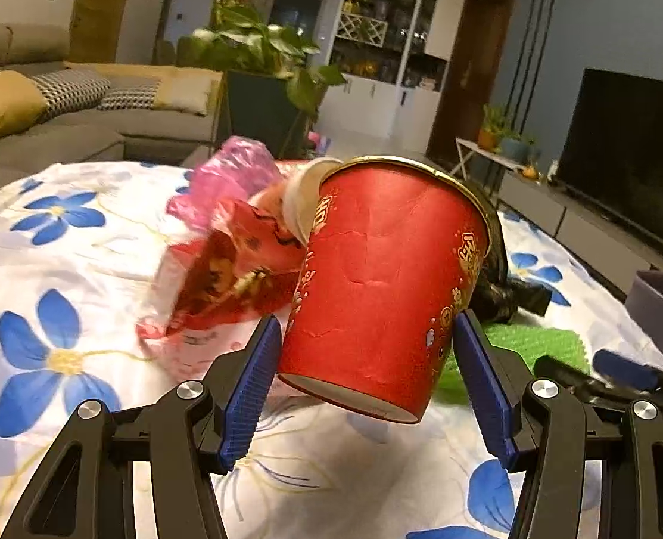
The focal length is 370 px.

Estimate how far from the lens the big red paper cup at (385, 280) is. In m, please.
0.103 m
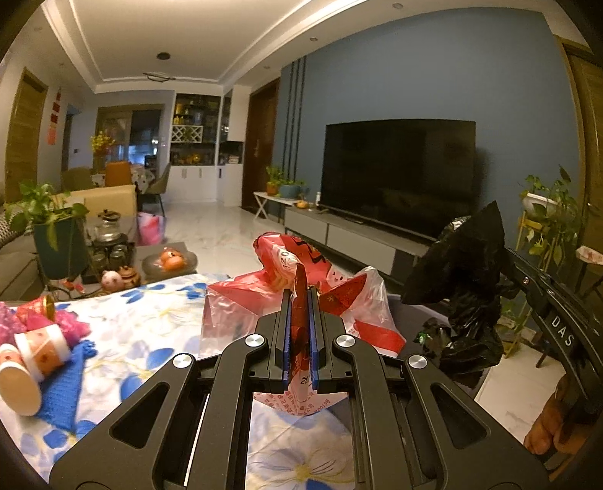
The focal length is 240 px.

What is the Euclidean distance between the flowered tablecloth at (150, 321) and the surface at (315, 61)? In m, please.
3.205 m
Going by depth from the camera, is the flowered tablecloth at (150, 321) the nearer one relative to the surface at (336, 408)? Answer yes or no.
no
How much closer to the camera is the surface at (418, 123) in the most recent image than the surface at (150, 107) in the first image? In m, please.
0.336 m
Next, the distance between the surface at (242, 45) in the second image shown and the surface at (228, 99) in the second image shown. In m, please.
1.629 m
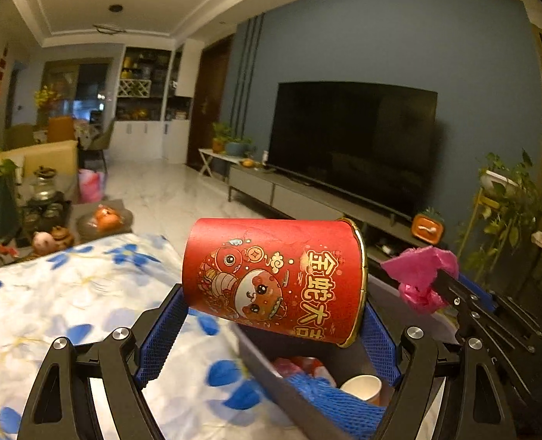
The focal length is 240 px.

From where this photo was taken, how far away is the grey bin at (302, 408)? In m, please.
0.149 m
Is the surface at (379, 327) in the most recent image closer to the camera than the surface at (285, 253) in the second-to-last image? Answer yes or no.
yes
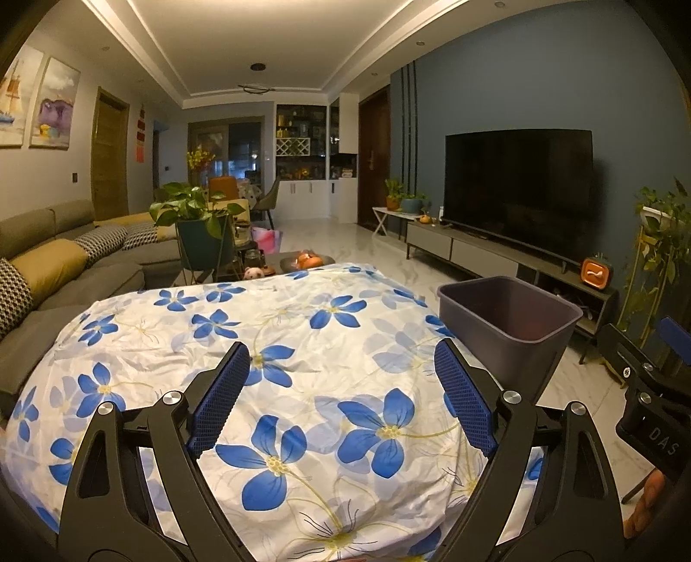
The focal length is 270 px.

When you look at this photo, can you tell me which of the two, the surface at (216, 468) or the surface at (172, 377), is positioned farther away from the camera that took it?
the surface at (172, 377)
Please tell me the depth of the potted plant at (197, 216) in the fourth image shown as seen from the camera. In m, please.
0.616 m
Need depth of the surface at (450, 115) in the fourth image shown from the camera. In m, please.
2.084 m
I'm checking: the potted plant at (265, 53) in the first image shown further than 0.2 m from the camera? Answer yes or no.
yes
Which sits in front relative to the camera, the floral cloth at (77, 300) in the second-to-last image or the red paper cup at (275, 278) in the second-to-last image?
the red paper cup
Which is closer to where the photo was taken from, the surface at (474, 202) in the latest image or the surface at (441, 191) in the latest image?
the surface at (474, 202) in the latest image
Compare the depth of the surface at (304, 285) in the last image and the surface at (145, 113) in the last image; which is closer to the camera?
the surface at (304, 285) in the last image
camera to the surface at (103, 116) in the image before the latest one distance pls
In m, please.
3.306 m
